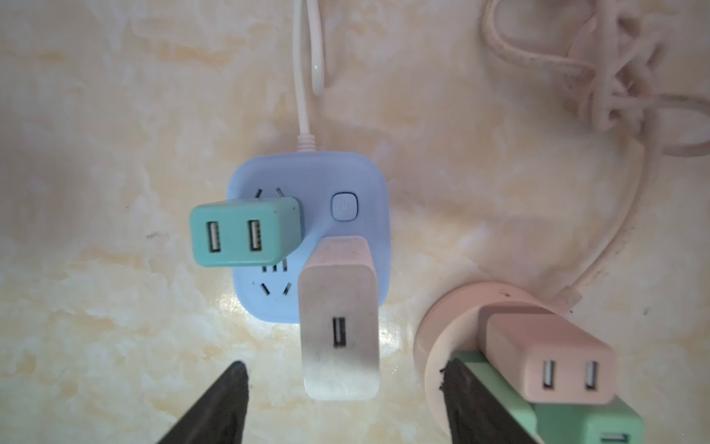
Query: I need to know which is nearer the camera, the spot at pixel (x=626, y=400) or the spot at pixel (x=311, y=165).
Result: The spot at pixel (x=311, y=165)
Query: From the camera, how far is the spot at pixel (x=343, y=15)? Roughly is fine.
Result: Approximately 17 centimetres
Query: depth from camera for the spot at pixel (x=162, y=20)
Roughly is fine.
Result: Approximately 17 centimetres
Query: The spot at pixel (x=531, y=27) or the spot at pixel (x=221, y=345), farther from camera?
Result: The spot at pixel (x=221, y=345)
